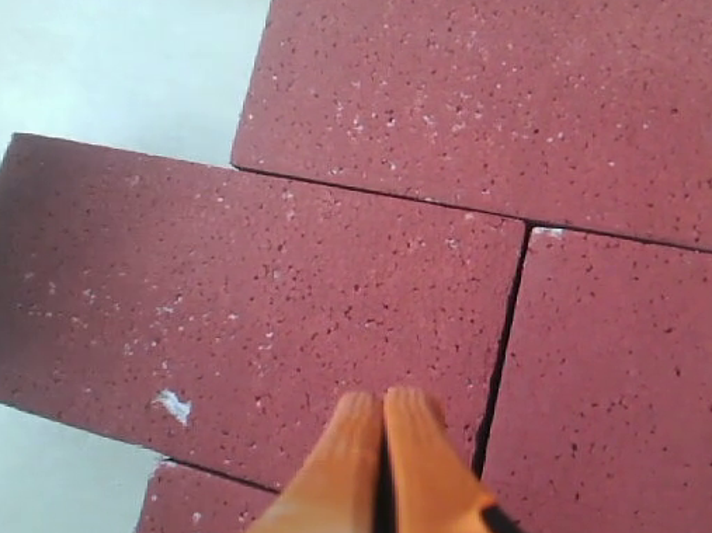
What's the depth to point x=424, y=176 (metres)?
0.268
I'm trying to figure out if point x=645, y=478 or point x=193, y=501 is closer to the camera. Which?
point x=645, y=478
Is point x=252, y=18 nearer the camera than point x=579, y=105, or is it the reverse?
point x=579, y=105
